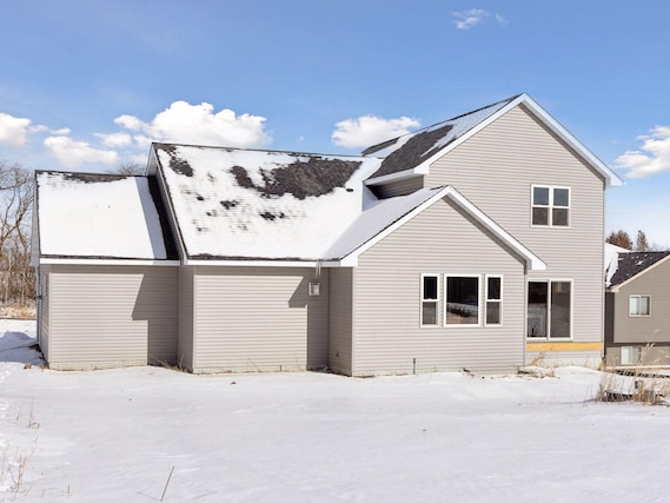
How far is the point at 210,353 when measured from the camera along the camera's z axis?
17784mm

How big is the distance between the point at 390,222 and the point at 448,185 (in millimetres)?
1887

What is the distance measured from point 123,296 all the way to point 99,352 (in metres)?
1.51

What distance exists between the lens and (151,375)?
17436 mm

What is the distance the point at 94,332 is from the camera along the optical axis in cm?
1829

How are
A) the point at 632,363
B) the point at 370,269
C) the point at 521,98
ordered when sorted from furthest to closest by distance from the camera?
the point at 632,363 → the point at 521,98 → the point at 370,269

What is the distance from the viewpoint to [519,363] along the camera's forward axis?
19.1m

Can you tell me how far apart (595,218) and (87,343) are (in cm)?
1491

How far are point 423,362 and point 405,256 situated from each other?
2.64 metres

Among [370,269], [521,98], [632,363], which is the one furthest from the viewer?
[632,363]

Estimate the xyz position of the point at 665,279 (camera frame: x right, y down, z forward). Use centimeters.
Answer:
(1648, 141, 3697)

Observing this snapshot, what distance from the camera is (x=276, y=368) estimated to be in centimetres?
1851

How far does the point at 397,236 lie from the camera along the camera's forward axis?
17869mm

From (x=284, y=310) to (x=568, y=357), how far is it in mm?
8883

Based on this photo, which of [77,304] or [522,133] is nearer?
[77,304]

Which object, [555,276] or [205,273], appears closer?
[205,273]

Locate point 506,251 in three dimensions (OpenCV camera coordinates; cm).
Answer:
(439, 0, 1890)

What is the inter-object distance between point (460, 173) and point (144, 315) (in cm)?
945

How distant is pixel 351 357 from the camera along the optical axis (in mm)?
17492

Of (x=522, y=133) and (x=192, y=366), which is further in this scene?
(x=522, y=133)

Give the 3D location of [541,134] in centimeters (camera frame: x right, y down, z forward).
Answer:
(600, -339, 2156)

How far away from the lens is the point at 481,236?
61.1 feet

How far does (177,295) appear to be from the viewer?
19096mm
